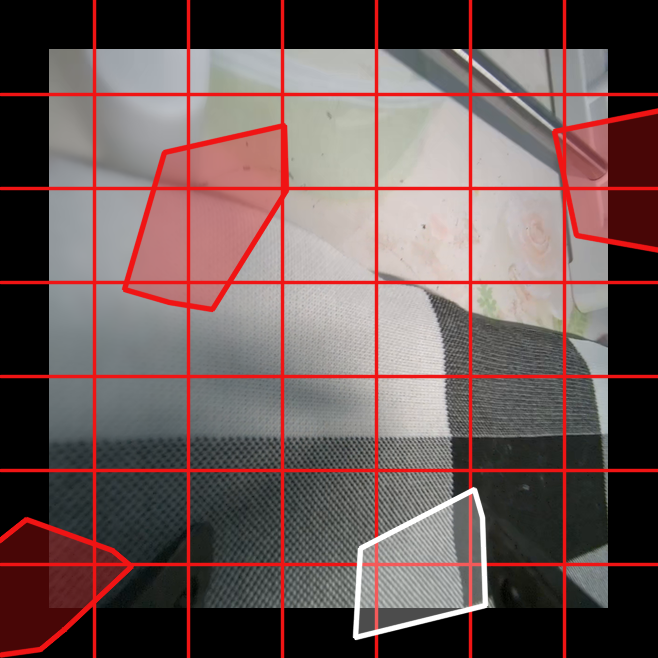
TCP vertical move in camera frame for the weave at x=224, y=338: up
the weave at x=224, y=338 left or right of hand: left
